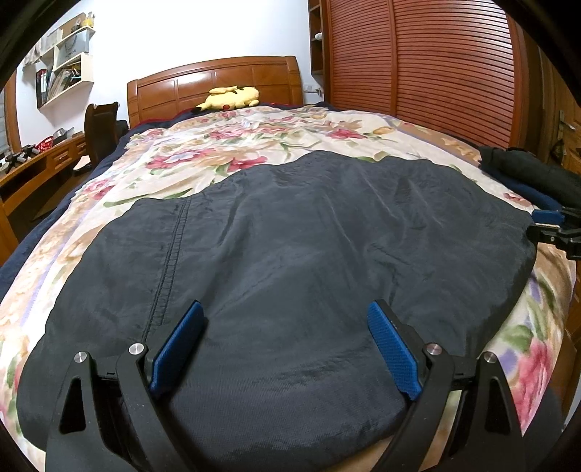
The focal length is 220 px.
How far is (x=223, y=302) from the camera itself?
14.6cm

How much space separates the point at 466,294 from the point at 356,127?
82.7 centimetres

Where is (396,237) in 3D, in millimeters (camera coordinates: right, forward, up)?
(104, 197, 8)

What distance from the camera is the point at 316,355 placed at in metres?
0.116

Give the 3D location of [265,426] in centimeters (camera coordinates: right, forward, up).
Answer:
(-1.0, 8.0, -8.3)

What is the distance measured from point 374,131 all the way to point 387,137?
8.8cm

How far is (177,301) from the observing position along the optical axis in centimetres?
14.4

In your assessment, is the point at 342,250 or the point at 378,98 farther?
the point at 378,98

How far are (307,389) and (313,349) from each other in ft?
0.086

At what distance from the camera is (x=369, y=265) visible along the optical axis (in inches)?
6.79

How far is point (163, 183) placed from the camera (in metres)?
0.412

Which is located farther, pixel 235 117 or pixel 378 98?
pixel 235 117

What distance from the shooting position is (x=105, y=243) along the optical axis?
18.1 cm

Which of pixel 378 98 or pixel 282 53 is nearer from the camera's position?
pixel 378 98

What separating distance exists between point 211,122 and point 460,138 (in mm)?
1322

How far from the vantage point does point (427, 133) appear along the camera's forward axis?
62.4 cm

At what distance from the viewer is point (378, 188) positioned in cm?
26.3
